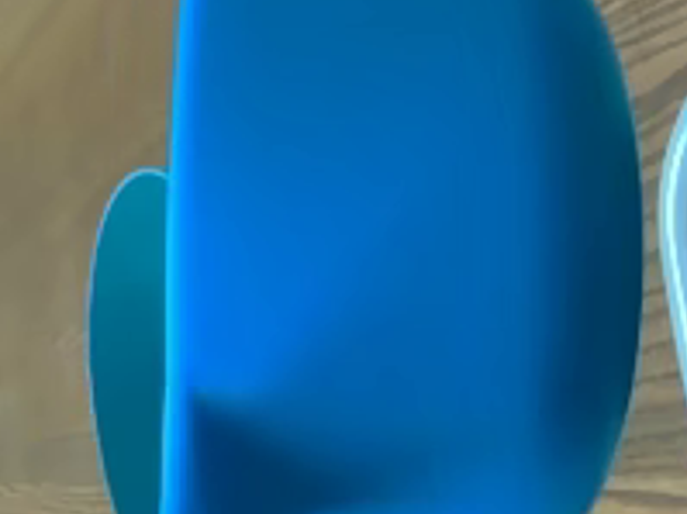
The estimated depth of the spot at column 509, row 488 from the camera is 0.104 metres.
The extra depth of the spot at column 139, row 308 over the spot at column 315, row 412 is 0.374 metres.
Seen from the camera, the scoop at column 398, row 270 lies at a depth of 0.099 metres.
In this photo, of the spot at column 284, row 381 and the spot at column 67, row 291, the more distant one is the spot at column 67, row 291.
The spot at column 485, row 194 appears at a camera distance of 0.101 metres.
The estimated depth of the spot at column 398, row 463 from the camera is 0.100 metres.
